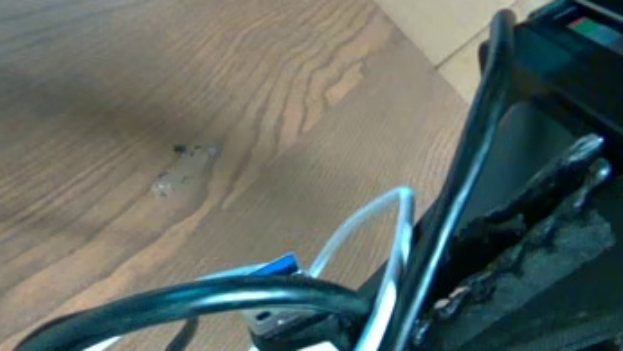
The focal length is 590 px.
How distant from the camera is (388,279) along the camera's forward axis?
0.11m

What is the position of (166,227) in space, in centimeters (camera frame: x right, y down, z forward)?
(-10.7, 3.8, 42.0)

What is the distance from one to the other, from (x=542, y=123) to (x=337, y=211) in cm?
44.8

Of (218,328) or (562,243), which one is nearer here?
(562,243)

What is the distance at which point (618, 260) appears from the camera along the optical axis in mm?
96

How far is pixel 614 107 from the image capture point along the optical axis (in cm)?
11.3

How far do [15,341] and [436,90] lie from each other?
0.67m

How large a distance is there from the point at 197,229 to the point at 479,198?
34.3 cm

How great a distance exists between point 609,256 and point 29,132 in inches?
14.96

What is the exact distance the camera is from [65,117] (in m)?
0.41

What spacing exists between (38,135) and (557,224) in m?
0.37

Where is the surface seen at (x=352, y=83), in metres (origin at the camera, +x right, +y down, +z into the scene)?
(0.044, -0.107, 0.707)

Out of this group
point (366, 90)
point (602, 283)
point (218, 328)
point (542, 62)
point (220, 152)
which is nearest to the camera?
point (602, 283)

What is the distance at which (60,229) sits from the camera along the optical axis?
36.3 centimetres

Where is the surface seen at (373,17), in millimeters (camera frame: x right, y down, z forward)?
(81, -219, 844)

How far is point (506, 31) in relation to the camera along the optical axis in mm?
131

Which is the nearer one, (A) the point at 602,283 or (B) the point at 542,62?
(A) the point at 602,283

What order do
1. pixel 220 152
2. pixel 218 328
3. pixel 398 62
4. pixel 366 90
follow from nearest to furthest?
1. pixel 218 328
2. pixel 220 152
3. pixel 366 90
4. pixel 398 62

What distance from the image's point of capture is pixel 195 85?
1.722 ft

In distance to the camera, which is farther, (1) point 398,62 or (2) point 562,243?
(1) point 398,62

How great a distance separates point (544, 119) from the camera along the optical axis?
11.7 centimetres

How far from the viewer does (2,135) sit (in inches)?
14.60

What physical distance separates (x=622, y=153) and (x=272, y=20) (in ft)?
1.95
